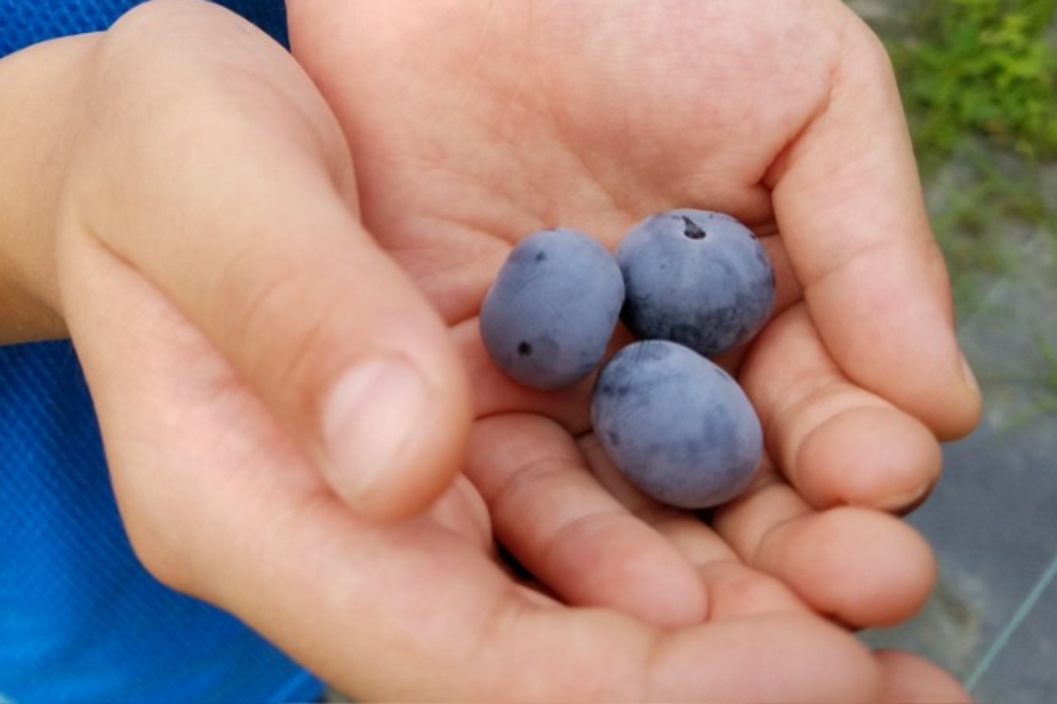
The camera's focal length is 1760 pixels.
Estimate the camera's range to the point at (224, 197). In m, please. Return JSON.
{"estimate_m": 0.150}
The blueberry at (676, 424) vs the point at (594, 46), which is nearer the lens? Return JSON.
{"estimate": "blueberry at (676, 424)"}
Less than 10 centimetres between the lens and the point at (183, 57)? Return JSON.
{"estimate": false}
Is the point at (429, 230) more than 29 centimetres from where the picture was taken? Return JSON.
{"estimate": false}
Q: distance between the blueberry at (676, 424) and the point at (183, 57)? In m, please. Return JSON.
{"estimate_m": 0.060}
